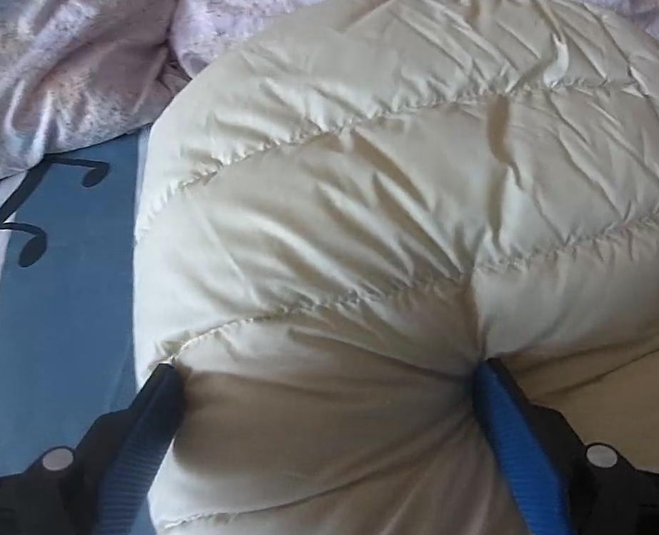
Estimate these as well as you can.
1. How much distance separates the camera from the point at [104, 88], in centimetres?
Approximately 25.4 cm.
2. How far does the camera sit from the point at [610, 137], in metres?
Approximately 0.101 m.
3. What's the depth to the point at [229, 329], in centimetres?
Approximately 10.5 cm.
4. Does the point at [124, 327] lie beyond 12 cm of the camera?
Yes.
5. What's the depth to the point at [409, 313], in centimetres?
Approximately 10.2 cm.
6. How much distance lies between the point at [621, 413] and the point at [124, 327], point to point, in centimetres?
Approximately 21.8 cm.
